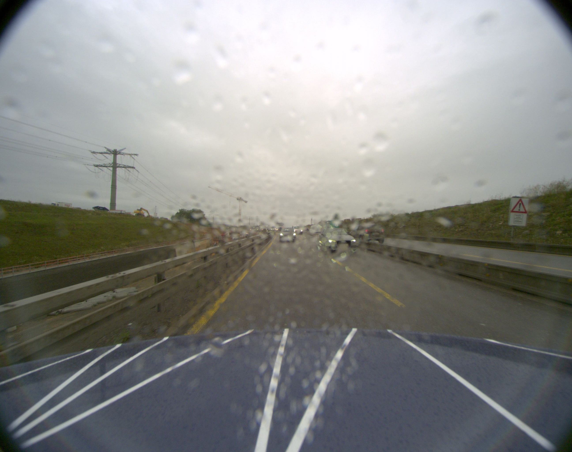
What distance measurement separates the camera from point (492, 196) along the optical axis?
81.1 ft

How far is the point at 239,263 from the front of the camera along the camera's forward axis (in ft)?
29.2

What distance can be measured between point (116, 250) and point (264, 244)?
51.0 metres

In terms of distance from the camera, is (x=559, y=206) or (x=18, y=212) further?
(x=18, y=212)

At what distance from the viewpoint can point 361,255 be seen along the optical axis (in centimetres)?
1089

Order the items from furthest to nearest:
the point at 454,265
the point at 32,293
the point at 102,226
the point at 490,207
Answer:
the point at 102,226
the point at 32,293
the point at 490,207
the point at 454,265

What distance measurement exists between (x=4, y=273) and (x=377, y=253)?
5166cm

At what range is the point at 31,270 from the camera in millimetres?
31323

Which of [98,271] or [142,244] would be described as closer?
[98,271]

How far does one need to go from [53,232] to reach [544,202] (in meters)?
77.9

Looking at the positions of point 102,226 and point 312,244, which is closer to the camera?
point 312,244

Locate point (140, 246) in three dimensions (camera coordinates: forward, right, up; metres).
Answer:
(59.34, -43.25, -5.42)

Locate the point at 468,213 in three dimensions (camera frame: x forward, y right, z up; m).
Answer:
(25.81, 23.33, 1.93)

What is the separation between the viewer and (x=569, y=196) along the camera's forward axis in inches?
700

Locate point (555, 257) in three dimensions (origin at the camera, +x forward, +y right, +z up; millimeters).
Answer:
(9202, 12301, -1360)

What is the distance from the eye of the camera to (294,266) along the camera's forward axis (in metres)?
8.43

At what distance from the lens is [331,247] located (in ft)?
39.4

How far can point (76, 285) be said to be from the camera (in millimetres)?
37440

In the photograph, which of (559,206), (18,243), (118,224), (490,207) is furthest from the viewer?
(118,224)

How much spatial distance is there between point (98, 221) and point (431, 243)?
253 feet

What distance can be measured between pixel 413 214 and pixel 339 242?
32638 mm

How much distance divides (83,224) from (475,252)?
244ft

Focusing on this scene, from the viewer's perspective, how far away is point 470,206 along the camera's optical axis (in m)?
27.1
